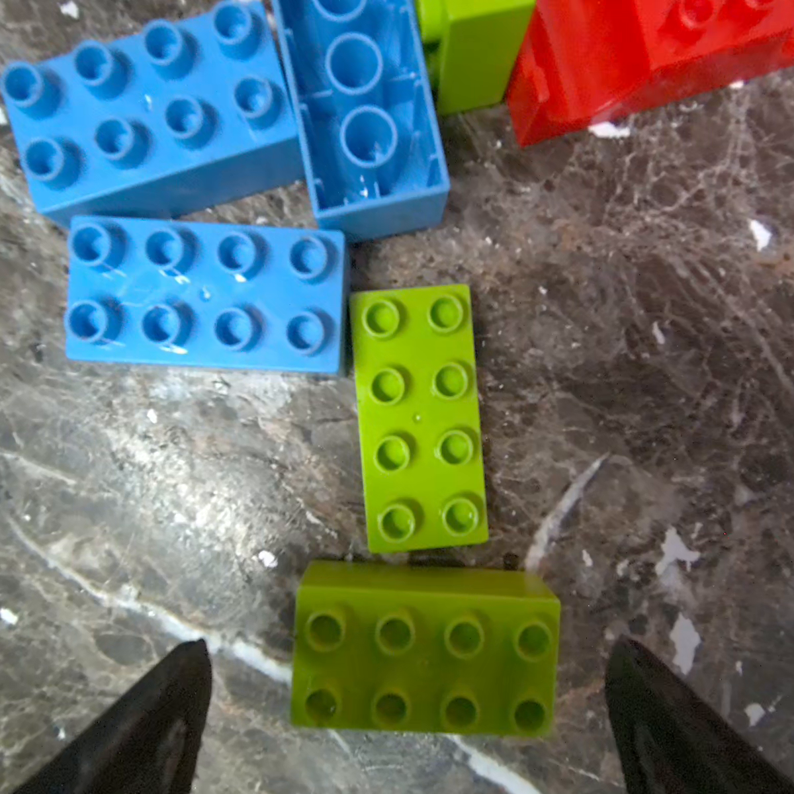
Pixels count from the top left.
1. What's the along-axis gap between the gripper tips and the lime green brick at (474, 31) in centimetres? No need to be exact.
6
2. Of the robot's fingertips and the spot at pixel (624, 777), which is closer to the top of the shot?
the robot's fingertips
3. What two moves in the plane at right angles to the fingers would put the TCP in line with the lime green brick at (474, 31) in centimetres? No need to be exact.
2 right, 11 up
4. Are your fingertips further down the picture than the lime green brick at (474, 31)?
yes
